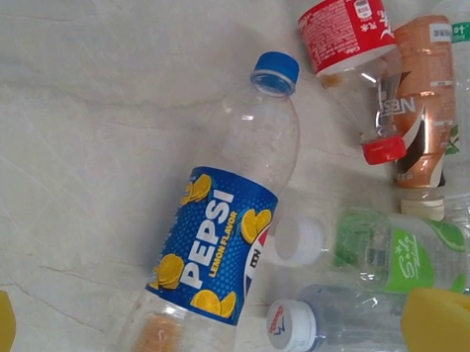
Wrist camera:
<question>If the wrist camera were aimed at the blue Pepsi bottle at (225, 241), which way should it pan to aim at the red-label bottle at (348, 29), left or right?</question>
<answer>Right.</answer>
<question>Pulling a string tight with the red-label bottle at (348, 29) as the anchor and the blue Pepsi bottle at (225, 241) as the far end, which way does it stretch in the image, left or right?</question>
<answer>Left.</answer>
